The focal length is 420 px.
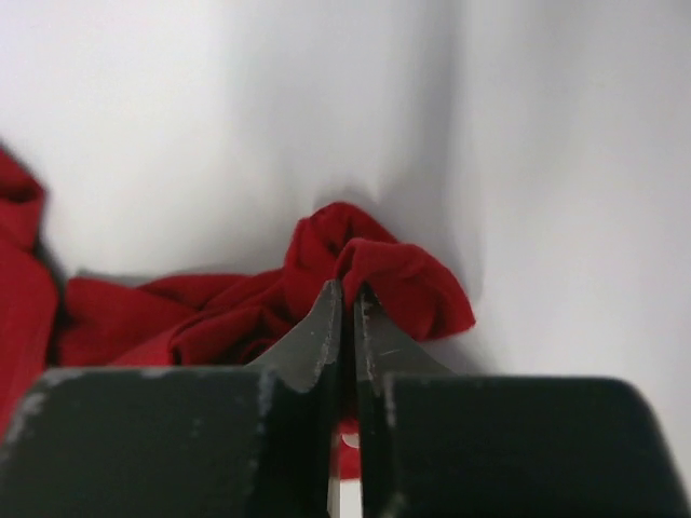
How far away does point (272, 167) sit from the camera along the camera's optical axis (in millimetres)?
222

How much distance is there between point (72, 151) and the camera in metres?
0.249

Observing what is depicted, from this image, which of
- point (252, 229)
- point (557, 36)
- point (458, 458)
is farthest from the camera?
point (252, 229)

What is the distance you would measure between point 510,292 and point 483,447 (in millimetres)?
186

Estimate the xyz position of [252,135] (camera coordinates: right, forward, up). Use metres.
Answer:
(-0.046, 0.220, 0.061)

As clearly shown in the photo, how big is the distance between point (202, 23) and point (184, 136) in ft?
0.183

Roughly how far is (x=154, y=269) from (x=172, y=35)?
0.128 meters

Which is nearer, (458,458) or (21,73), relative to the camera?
(458,458)

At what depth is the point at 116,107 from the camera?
0.235m

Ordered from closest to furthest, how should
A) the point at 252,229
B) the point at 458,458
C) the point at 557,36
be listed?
the point at 458,458
the point at 557,36
the point at 252,229

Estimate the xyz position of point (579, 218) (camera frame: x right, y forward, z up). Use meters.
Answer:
(0.106, 0.192, 0.017)

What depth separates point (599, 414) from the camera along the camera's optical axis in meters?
0.037

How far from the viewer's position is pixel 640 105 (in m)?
0.175

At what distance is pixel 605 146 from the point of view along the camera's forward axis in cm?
18.2

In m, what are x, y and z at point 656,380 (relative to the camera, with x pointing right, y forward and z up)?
(0.150, 0.201, -0.060)

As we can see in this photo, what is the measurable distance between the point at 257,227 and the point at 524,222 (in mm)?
135

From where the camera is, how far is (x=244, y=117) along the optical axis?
21.9cm

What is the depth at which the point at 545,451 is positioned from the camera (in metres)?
0.036

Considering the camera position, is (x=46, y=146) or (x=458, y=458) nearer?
(x=458, y=458)

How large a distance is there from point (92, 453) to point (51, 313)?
0.937 ft

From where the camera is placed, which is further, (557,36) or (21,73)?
(21,73)

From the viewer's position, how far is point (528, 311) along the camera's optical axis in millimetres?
208
